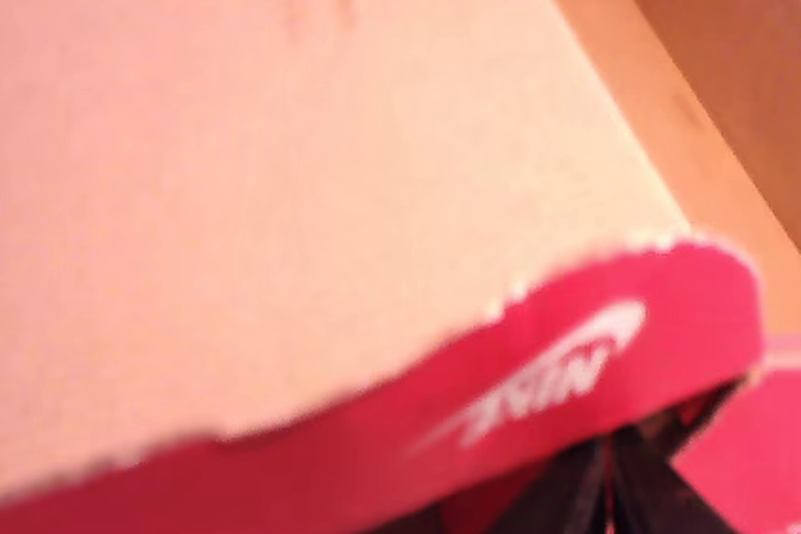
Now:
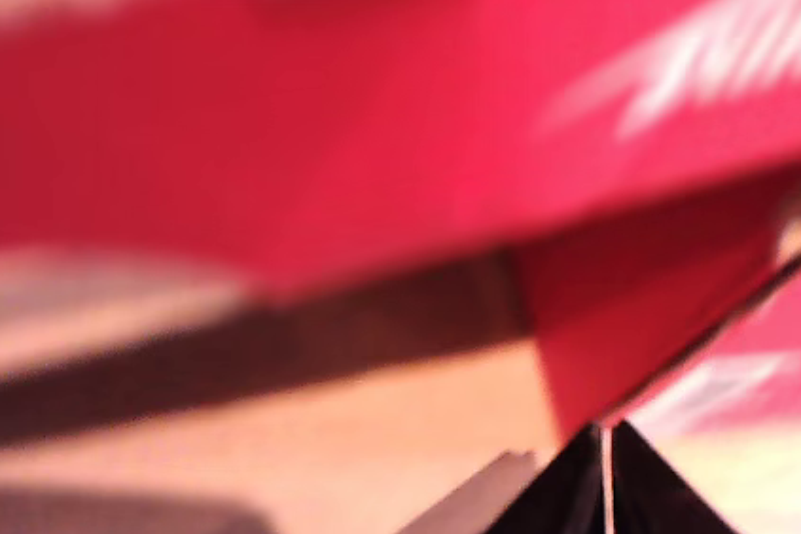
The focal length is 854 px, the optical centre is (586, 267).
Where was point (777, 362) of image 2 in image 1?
out of view
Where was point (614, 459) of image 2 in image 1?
on the gripper
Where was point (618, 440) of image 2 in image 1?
on the gripper
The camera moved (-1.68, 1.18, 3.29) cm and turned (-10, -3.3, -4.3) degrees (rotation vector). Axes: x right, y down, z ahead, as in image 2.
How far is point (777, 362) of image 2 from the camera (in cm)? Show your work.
In image 1: out of view, so can't triangulate
Depth ≈ 15.5 cm
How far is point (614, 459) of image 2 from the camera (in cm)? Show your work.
In image 1: it moves with the camera, so can't triangulate
Depth ≈ 11.7 cm
